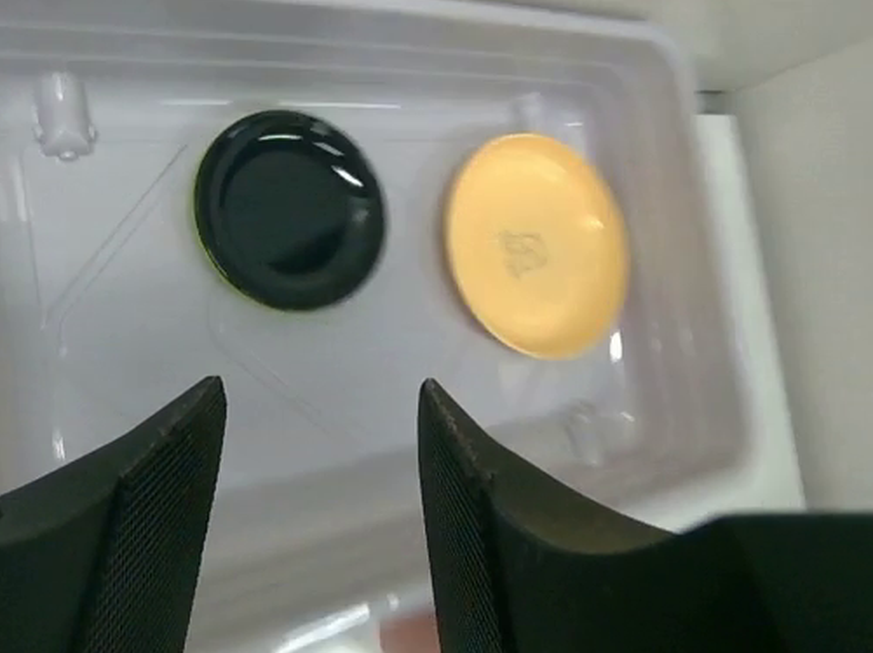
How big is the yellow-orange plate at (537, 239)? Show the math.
Actual span: about 19.6 cm
Edge pixels: (536, 136), (536, 356)
Apparent span = 356 - 136 = 220 px
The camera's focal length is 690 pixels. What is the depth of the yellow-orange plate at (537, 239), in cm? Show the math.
Distance from the camera = focal length * actual span / apparent span = 690 * 19.6 / 220 = 61.5 cm
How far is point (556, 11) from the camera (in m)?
0.53
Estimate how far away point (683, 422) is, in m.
0.61
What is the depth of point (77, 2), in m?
0.38
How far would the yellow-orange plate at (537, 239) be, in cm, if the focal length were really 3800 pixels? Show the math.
Distance from the camera = focal length * actual span / apparent span = 3800 * 19.6 / 220 = 338.5 cm
